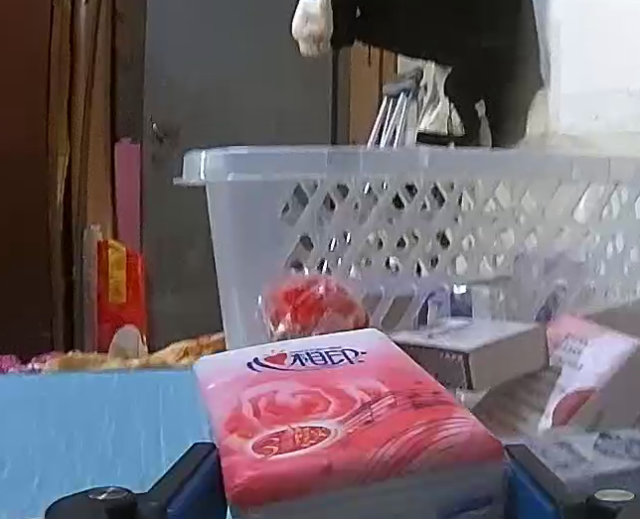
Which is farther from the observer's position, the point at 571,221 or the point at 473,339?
the point at 571,221

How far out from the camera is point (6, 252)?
7.689 ft

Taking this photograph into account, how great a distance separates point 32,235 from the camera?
2.367 metres

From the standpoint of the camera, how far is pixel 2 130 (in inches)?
90.99

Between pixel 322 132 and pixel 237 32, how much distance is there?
535 mm

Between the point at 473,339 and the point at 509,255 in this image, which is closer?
the point at 473,339

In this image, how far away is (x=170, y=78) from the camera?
2761 mm

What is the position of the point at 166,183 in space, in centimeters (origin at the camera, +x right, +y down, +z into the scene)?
(-59.1, -29.5, 280.2)

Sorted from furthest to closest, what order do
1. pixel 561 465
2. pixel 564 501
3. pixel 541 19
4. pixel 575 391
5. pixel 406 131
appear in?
pixel 406 131
pixel 541 19
pixel 575 391
pixel 561 465
pixel 564 501

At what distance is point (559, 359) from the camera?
0.253 metres

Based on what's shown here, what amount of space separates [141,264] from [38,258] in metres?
0.444

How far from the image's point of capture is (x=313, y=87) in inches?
116.06

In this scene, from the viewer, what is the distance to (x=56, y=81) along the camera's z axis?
7.982 ft

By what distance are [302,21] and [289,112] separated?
58.93 inches

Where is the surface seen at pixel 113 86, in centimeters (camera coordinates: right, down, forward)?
(-81.3, -68.1, 278.4)

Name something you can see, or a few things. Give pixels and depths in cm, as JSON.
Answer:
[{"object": "tissue pack", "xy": [359, 441], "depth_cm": 13.1}, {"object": "white basket", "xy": [448, 222], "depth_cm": 35.2}]

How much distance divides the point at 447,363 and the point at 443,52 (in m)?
1.323

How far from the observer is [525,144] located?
155.5 cm
